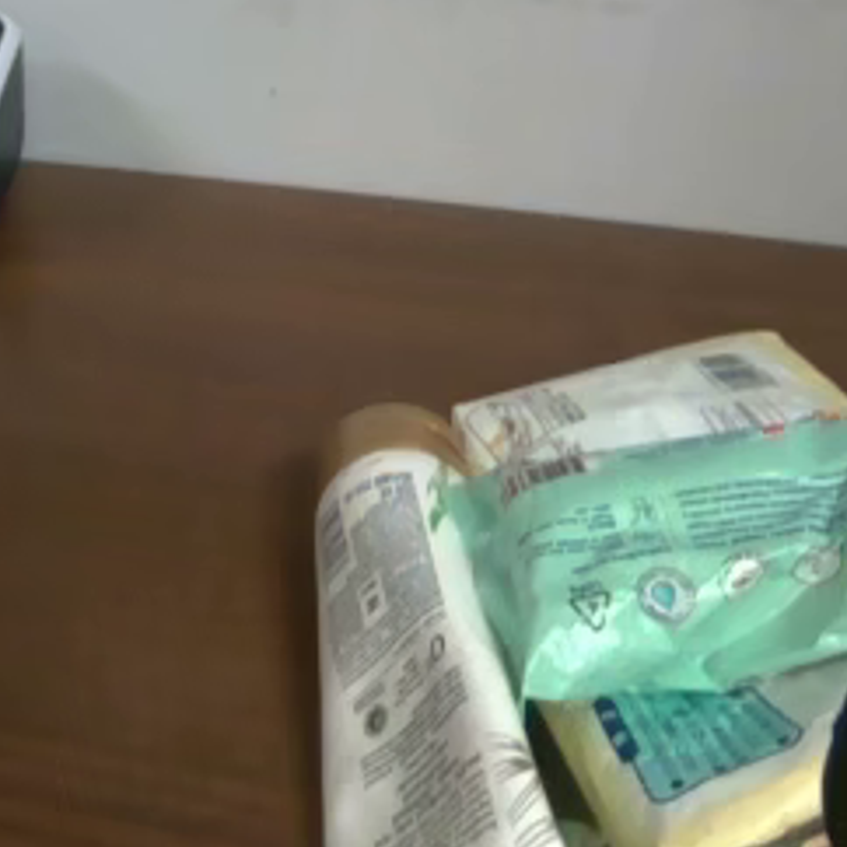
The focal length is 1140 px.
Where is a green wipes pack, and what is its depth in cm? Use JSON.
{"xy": [694, 565], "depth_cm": 25.9}
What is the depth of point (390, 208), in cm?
62.2
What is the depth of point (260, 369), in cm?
47.2
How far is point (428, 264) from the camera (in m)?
0.568
